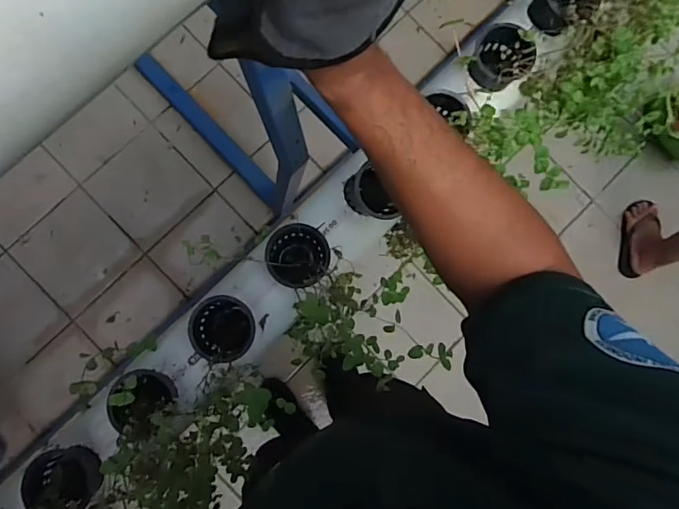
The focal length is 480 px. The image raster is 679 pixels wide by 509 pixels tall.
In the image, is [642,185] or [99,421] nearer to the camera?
[99,421]

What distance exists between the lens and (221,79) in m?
1.454

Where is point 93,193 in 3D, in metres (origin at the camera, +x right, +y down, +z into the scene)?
(-0.758, -0.188, 1.413)

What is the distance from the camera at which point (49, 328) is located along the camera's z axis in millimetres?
1393

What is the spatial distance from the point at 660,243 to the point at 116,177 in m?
1.676

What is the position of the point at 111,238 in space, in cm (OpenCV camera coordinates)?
(-70.5, -5.0, 142.5)

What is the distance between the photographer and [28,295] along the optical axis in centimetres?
134.8

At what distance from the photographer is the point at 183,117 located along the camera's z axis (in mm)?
1474

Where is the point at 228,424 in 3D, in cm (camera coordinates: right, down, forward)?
(-13.2, 20.1, 55.6)

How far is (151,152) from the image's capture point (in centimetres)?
143.4

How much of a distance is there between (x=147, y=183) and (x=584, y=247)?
1425 millimetres

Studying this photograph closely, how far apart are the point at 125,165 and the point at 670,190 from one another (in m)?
1.762

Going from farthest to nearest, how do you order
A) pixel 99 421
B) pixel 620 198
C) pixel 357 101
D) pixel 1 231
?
pixel 620 198, pixel 1 231, pixel 99 421, pixel 357 101

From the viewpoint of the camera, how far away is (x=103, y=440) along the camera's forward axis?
575 millimetres

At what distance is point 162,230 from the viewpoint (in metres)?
1.453

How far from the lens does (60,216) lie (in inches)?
54.68

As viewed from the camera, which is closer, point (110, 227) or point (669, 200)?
point (110, 227)

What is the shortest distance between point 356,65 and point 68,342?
4.718ft

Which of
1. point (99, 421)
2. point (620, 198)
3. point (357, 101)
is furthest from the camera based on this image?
point (620, 198)

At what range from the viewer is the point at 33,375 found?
4.486 ft

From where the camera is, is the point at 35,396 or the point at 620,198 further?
the point at 620,198

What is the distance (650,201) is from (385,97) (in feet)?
5.491

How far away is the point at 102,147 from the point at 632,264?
1702 millimetres
